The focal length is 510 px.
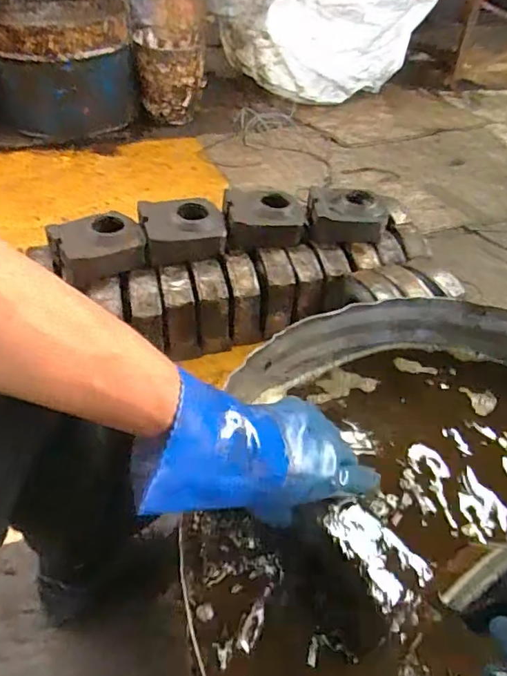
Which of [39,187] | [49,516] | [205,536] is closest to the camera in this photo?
[205,536]

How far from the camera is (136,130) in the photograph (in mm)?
2216

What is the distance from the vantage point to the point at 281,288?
112.6cm

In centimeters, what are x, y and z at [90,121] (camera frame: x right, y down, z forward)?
(-68.8, -91.5, 211.3)

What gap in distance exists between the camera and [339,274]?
3.836 ft

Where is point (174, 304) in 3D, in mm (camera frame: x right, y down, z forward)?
(-169, -74, 1091)

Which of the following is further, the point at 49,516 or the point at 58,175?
the point at 58,175

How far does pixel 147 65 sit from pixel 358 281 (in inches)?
58.96

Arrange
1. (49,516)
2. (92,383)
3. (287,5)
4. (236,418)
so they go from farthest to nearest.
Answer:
(287,5)
(49,516)
(236,418)
(92,383)

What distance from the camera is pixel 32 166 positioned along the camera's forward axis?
2.005 m

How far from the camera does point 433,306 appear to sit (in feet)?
2.242

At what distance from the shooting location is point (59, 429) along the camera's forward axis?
67.6cm

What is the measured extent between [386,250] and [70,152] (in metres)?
1.508

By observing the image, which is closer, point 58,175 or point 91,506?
point 91,506

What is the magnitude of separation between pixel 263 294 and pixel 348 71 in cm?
181.2

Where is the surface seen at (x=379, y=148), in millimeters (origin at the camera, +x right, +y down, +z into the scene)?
(541, -812, 2130)

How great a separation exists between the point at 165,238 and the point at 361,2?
1784mm

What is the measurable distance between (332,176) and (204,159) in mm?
521

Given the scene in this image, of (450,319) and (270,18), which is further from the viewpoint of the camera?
(270,18)

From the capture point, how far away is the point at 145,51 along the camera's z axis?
198.8cm

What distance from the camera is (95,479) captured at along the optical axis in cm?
69.3

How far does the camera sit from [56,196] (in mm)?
1943

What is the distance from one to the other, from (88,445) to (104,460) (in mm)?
29
